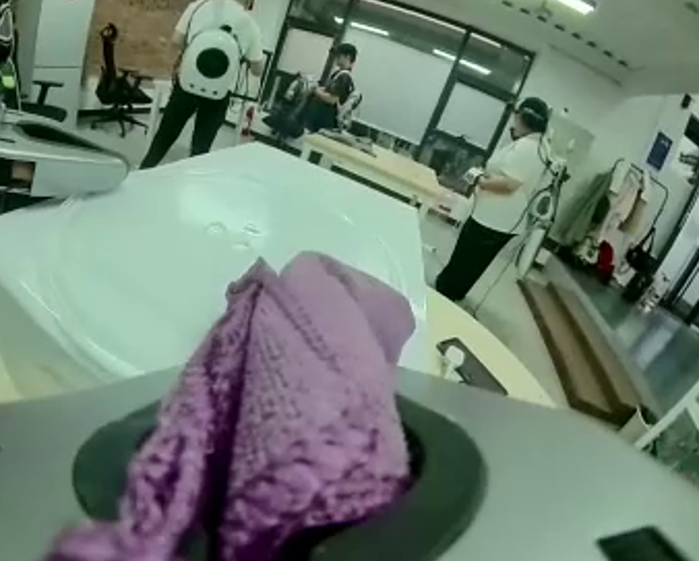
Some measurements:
1. Give me the depth of pixel (x=520, y=17).
approx. 9.4 ft
2. In this picture, how far from the camera is pixel (x=520, y=282)?
approx. 11.6 ft
3. What's the camera-distance offset of pixel (x=38, y=48) beyond pixel (x=381, y=266)?
approx. 3.0 ft
4. What's the depth to pixel (x=462, y=25)?
approx. 10.7 ft
5. Pixel (x=139, y=214) — depth?
approx. 0.7 ft
6. How far apart are pixel (x=520, y=17) and pixel (x=139, y=214) in real space, point to point?
approx. 15.4 ft
7. What depth does the camera see pixel (x=174, y=249) at?
approx. 0.7 ft
8. Estimate how far pixel (x=381, y=266) lies from pixel (x=462, y=25) in the physical scene.
approx. 15.3 ft
